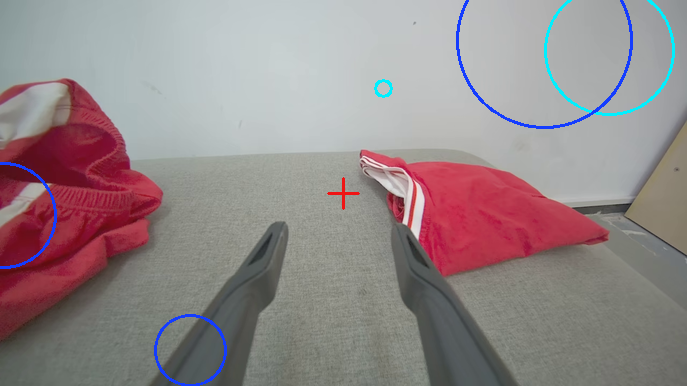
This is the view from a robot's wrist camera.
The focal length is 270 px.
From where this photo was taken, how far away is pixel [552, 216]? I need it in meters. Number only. 0.25
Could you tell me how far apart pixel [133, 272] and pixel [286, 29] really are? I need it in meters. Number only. 0.49
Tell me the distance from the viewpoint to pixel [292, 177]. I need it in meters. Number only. 0.34
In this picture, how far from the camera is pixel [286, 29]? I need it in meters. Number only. 0.50
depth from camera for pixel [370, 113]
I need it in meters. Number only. 0.60
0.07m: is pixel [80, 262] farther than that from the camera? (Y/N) Y
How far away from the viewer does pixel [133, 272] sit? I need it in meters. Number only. 0.20
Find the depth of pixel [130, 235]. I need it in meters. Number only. 0.20
